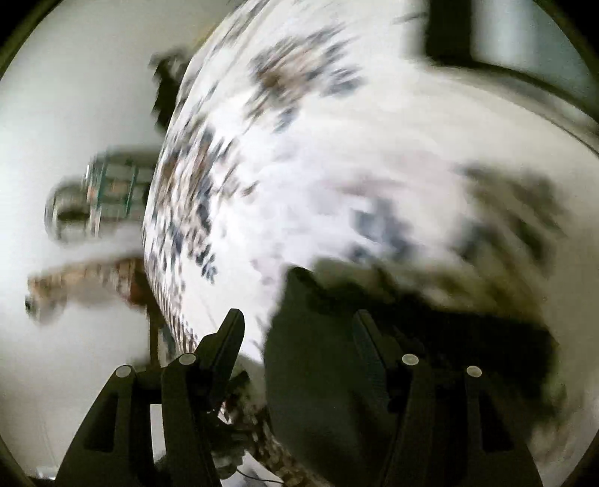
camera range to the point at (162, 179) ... 24 in
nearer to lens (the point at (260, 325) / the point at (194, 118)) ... the point at (260, 325)
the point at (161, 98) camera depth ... 38 in
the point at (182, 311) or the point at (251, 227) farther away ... the point at (182, 311)
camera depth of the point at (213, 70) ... 18 in
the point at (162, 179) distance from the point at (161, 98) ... 35 in
